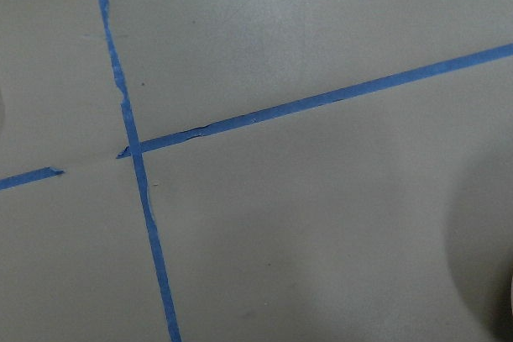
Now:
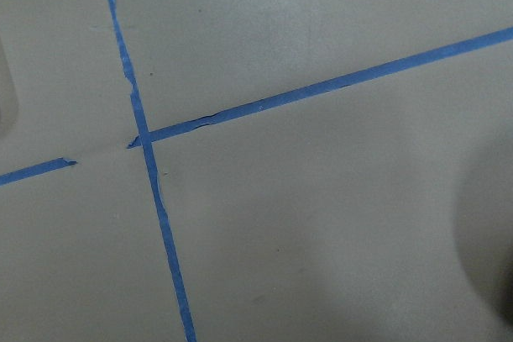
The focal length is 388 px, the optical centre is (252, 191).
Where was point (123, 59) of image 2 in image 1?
[115, 68]
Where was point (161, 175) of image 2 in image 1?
[151, 186]
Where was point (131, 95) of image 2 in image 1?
[122, 104]
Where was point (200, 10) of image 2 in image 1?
[193, 21]
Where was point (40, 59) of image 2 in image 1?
[29, 66]
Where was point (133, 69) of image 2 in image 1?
[125, 78]
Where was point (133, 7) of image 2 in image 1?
[125, 17]
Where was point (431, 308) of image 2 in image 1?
[423, 325]
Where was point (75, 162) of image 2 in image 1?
[63, 172]
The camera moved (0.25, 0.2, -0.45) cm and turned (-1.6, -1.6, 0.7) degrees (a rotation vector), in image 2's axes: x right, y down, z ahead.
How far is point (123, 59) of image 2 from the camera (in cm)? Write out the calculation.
Same point in image 1: (115, 68)
Lens distortion: small
Without the rotation = (115, 68) rotated by (1.6, 1.6, -0.7) degrees = (124, 59)
Parallax in x = 124 - 123 = 1 px, too small to triangulate
Depth: about 37.2 cm
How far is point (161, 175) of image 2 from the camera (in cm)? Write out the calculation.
Same point in image 1: (151, 186)
Lens distortion: small
Without the rotation = (151, 186) rotated by (1.6, 1.6, -0.7) degrees = (162, 176)
Parallax in x = 162 - 161 = 1 px, too small to triangulate
Depth: about 36.7 cm
